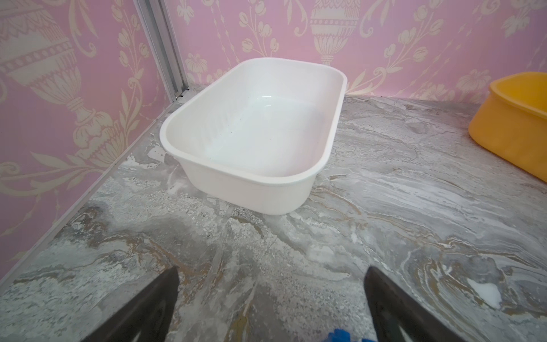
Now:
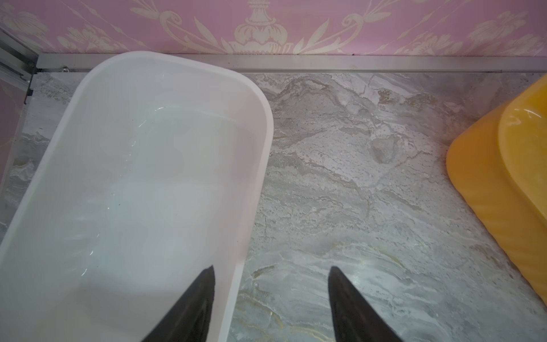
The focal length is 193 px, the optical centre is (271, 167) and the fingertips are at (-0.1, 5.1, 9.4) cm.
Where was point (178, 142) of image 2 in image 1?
[273, 112]
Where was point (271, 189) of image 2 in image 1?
[337, 137]
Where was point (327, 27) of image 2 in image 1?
[364, 75]
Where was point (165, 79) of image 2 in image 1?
[278, 74]
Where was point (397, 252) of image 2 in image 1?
[452, 179]
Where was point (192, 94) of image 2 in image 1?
[288, 87]
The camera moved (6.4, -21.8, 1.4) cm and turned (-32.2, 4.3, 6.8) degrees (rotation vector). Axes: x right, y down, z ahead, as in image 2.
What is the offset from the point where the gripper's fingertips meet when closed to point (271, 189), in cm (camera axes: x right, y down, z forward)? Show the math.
Same point in image 1: (337, 137)
Lens distortion: small
With the camera's turn undone = (337, 137) rotated by (32.2, -4.3, -6.8) degrees = (326, -8)
Parallax in y = -8 − 189 = -197 px
Pixels from centre = -8 − 167 = -175 px
Depth = (focal length × move down − pixels from centre × move ahead) / parallax = (193 × (-21.8) − (-175) × 1.4) / (-197) = (-4207.4 − (-245)) / (-197) = -3962.4 / (-197) = 20.1 cm
Right of the camera ≈ 0.0 cm
Down from the camera ≈ 2.1 cm
Offset = (right, down, depth) − fingertips = (0.0, 2.1, 20.1) − (-0.1, 5.1, 9.4) = (0.1, -3.0, 10.7) cm
Between the fingers? no
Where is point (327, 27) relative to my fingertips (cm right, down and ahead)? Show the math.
Same point in image 1: (364, 75)
Lens distortion: small
With the camera's turn undone = (364, 75) rotated by (32.2, -4.3, -6.8) degrees = (376, -148)
Parallax in y = -148 − 27 = -175 px
Pixels from centre = -148 − 167 = -315 px
Depth = (focal length × move down − pixels from centre × move ahead) / parallax = (193 × (-21.8) − (-315) × 1.4) / (-175) = (-4207.4 − (-441)) / (-175) = -3766.4 / (-175) = 21.5 cm
Right of the camera ≈ 6.3 cm
Down from the camera ≈ -14.7 cm
Offset = (right, down, depth) − fingertips = (6.3, -14.7, 21.5) − (-0.1, 5.1, 9.4) = (6.4, -19.8, 12.1) cm
Between the fingers? no
